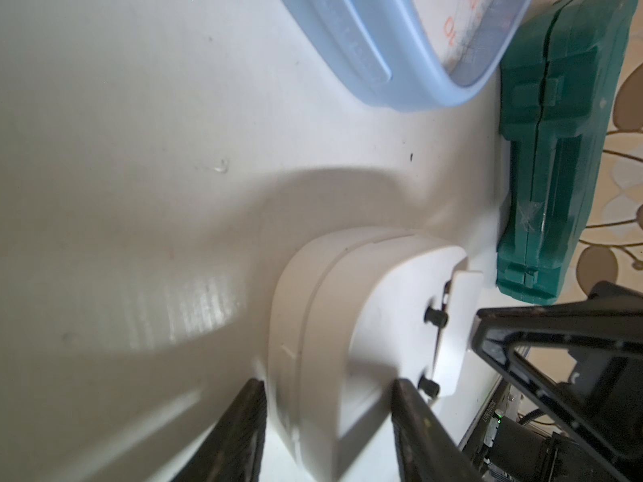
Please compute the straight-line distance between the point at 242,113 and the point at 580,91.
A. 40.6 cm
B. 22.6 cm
B

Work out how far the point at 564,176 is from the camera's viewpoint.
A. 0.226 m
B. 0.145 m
A

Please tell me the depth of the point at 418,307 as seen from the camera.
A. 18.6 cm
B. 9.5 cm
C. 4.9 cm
B

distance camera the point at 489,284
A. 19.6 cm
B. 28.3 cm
B

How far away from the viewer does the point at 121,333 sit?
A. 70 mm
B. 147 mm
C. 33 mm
A

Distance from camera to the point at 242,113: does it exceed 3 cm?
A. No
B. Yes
B

